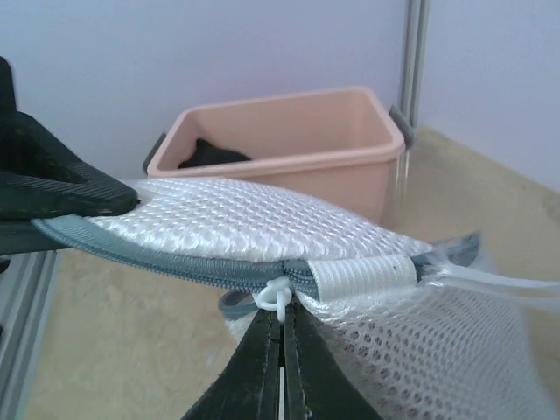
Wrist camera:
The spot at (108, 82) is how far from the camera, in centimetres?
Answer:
51.1
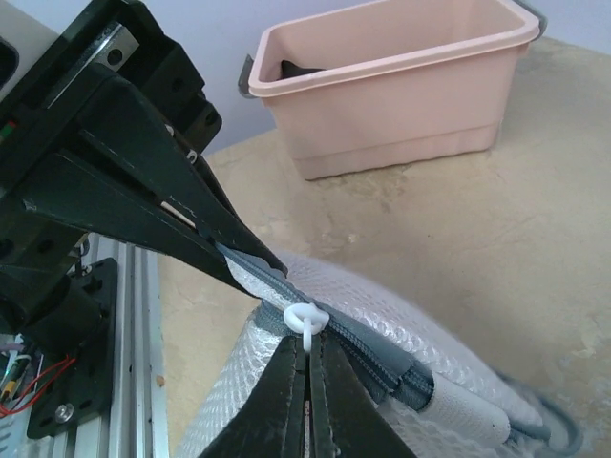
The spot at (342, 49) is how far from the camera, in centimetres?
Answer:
53.7
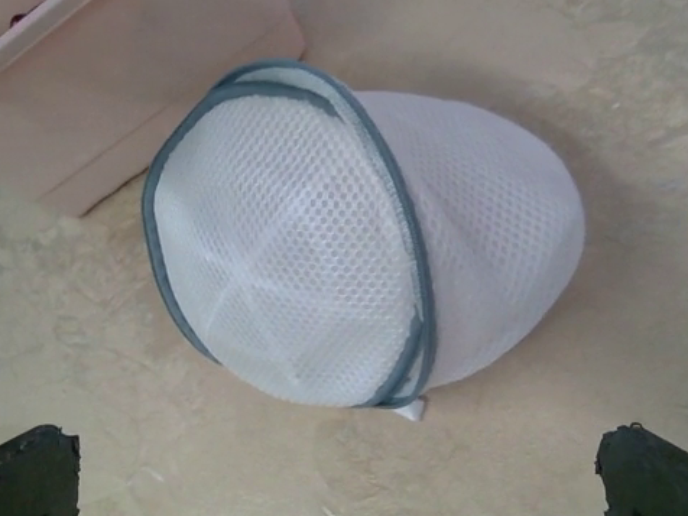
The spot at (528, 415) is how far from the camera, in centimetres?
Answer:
24.7
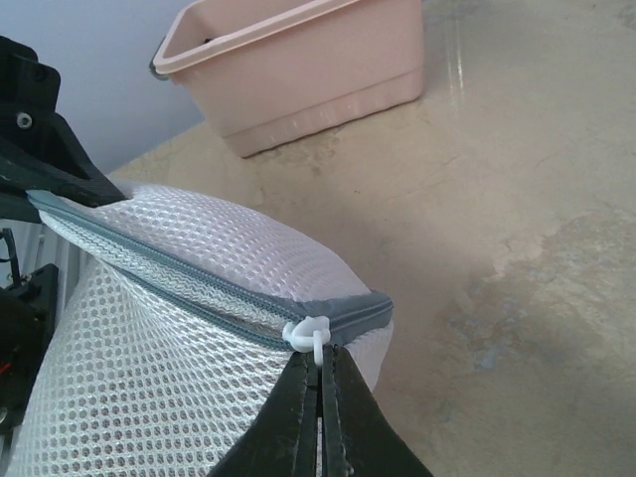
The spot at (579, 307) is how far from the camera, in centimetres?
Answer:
24.7
